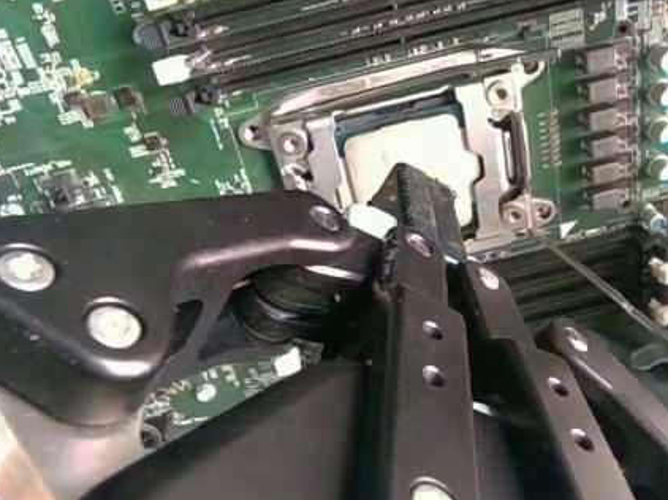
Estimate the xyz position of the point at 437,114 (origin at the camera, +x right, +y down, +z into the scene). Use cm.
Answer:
(3.4, -4.5, 20.5)

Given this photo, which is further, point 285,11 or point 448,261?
point 285,11

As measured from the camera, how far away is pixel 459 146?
8.33 inches

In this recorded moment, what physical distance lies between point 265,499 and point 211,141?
0.166 m

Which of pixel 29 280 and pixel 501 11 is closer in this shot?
pixel 29 280

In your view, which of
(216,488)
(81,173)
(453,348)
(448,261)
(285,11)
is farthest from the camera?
(81,173)

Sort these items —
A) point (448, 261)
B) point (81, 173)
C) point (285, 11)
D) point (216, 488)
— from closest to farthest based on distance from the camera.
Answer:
point (216, 488), point (448, 261), point (285, 11), point (81, 173)

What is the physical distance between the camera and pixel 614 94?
20.5 cm

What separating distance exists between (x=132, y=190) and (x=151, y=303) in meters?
0.156

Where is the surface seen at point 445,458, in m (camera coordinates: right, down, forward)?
(0.012, 0.023, 0.069)

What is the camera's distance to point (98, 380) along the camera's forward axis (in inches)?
2.58

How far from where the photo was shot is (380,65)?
0.203m

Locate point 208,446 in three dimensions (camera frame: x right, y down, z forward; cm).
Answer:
(-1.3, 2.0, 6.6)

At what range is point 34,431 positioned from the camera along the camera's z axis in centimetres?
6.7

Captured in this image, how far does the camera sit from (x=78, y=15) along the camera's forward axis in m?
0.192

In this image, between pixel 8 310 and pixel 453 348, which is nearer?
pixel 8 310

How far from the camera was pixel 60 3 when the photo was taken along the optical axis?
7.48 inches

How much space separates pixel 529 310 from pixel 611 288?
34mm

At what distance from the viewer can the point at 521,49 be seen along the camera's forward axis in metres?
0.203

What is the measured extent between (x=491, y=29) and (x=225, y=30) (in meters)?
0.085

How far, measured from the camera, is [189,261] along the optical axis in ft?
0.282

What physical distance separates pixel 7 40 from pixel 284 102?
0.086m
